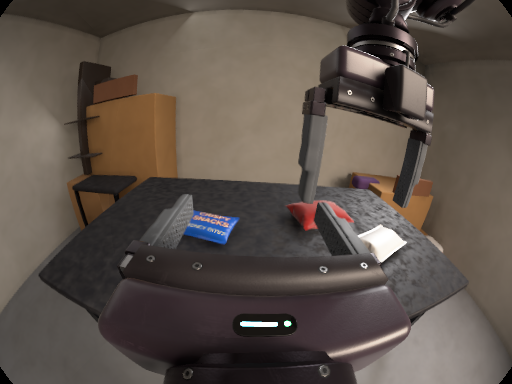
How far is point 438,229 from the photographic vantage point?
1.571 metres

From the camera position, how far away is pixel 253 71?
1702mm

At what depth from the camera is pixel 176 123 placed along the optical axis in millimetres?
1899

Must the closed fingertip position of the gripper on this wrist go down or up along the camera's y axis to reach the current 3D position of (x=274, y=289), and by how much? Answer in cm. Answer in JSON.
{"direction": "down", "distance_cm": 1.9}

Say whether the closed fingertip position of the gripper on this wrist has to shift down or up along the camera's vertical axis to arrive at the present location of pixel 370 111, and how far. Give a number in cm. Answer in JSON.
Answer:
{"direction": "up", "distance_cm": 7.5}

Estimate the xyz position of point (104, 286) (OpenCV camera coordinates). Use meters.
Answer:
(-0.494, 0.308, 0.411)

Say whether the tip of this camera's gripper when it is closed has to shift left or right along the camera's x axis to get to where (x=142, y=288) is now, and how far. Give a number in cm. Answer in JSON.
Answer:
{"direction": "left", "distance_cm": 3.8}

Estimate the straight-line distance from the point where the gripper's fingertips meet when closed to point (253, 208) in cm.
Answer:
85.2

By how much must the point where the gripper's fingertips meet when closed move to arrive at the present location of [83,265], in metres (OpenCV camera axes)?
(-0.653, 0.264, 0.289)

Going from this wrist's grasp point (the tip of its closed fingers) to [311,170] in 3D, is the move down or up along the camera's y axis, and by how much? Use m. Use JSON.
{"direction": "up", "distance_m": 0.032}

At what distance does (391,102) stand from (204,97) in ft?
6.772

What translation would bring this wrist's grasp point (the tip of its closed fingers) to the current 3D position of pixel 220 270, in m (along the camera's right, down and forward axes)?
(-0.013, 0.015, -0.098)

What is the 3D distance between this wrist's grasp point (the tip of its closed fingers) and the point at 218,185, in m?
1.158

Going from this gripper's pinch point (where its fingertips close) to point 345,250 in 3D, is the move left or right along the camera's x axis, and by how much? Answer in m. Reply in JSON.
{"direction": "right", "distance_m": 0.057}

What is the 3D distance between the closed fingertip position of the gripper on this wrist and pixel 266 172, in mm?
2005

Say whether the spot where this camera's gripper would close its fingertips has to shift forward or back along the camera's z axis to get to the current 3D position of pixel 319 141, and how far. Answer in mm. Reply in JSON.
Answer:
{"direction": "back", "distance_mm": 29}

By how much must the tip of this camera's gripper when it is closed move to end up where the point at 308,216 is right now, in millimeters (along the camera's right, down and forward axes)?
(237, 96, 651)

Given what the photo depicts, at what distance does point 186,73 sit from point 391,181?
8.879 feet

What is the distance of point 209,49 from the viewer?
1.579 metres

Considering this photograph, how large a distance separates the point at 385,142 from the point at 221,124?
2088 mm
